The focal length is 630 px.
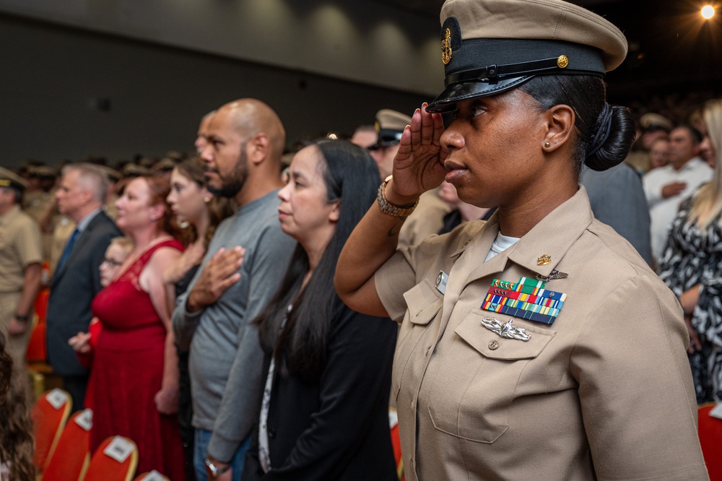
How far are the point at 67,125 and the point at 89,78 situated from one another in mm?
815

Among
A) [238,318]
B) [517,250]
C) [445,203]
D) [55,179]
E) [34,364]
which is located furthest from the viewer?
[55,179]

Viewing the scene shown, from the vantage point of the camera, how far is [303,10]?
10.6m

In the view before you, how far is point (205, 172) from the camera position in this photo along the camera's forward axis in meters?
2.51

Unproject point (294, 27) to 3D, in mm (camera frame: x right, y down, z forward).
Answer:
(-1097, -3530, 10492)

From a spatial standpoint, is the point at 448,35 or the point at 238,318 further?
the point at 238,318

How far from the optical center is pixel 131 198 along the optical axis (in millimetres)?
3273

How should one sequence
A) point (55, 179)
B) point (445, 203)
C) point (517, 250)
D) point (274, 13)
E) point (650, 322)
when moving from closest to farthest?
point (650, 322), point (517, 250), point (445, 203), point (55, 179), point (274, 13)

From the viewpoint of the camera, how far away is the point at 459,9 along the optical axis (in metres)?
1.06

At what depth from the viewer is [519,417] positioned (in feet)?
2.99

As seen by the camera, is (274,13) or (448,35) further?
(274,13)

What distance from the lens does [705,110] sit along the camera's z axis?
8.72ft

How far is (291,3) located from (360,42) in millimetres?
1605

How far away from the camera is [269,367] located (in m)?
1.88

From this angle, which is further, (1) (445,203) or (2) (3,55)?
(2) (3,55)

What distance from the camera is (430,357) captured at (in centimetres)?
103

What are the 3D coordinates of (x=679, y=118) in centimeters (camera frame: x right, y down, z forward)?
(318, -122, 630)

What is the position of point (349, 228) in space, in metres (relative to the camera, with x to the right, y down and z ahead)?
(-0.03, -0.03, 1.85)

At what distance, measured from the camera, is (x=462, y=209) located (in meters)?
2.52

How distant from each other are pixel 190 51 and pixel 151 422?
8134mm

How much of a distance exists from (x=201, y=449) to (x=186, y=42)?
27.0 feet

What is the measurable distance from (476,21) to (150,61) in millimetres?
9804

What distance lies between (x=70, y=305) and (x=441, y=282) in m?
3.13
